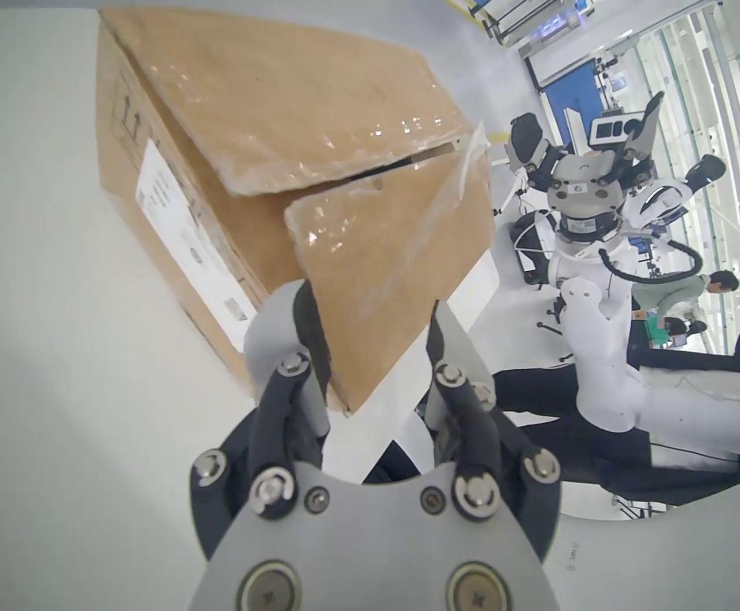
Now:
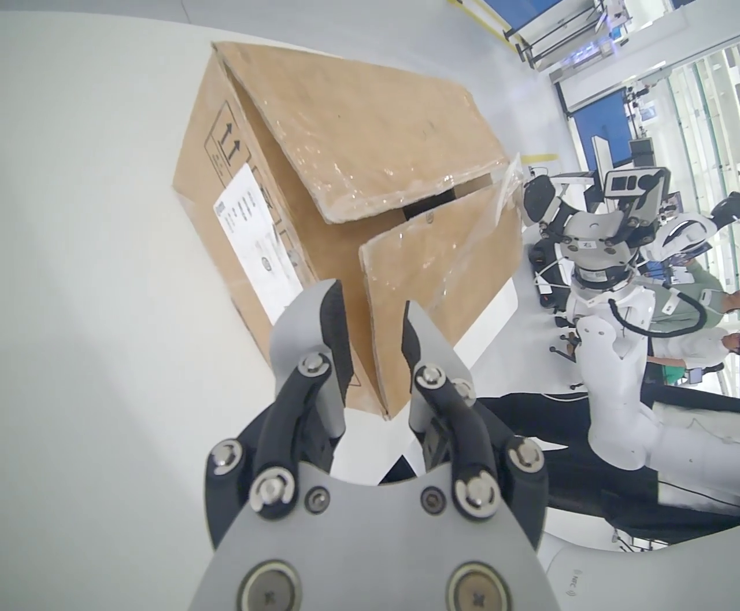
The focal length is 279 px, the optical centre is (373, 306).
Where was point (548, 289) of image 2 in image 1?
[531, 265]
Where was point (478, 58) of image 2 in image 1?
[445, 37]
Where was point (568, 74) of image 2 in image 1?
[537, 48]
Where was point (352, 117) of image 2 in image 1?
[274, 80]
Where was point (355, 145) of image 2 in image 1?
[277, 110]
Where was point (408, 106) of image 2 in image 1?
[345, 69]
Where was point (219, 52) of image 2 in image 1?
[104, 17]
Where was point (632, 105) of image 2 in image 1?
[602, 76]
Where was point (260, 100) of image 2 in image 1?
[150, 63]
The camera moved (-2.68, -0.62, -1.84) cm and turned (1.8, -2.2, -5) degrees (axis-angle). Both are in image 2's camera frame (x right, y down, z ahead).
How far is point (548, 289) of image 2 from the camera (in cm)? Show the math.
Match in image 1: (531, 265)
Lens distortion: small
With the camera's turn undone = (531, 265) rotated by (-1.8, 2.2, 5) degrees = (548, 288)
Shift in y = 288 - 289 = -1 px, too small to triangulate
Depth ~ 256.3 cm
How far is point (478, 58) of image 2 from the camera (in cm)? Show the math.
Match in image 1: (445, 37)
Lens distortion: too large to triangulate
Depth ~ 241.6 cm
